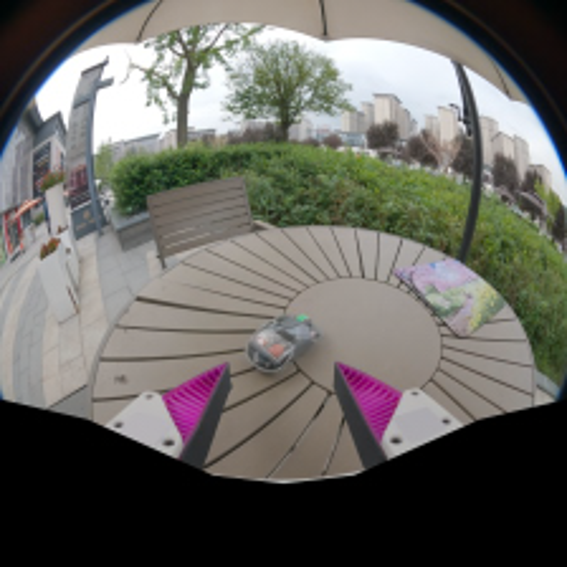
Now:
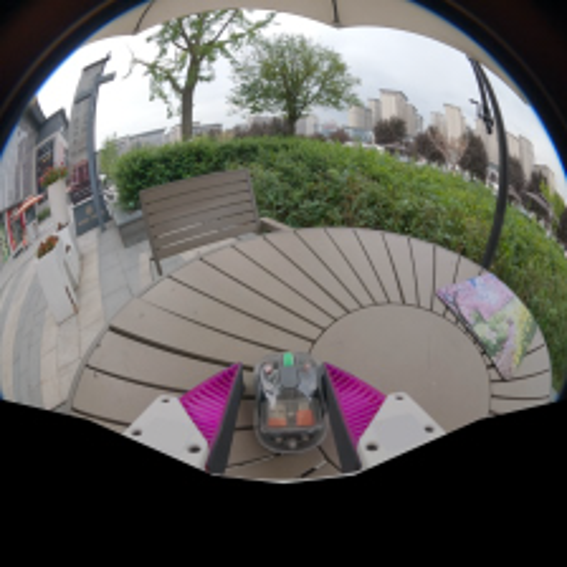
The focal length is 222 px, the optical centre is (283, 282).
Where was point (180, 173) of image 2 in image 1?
[177, 179]
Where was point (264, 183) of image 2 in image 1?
[257, 189]
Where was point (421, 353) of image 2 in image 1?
[373, 309]
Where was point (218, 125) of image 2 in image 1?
[212, 130]
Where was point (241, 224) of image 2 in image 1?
[236, 226]
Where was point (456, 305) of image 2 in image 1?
[411, 280]
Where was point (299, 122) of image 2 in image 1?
[292, 128]
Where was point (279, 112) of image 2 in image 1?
[272, 118]
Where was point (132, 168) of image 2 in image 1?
[131, 173]
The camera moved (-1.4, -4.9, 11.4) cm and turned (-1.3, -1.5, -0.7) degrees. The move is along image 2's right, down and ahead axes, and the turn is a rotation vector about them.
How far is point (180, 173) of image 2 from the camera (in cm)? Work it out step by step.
In image 1: (177, 179)
Lens distortion: too large to triangulate
Depth by eye: about 272.0 cm
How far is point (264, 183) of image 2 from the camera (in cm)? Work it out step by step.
In image 1: (257, 189)
Lens distortion: too large to triangulate
Depth by eye: about 223.1 cm
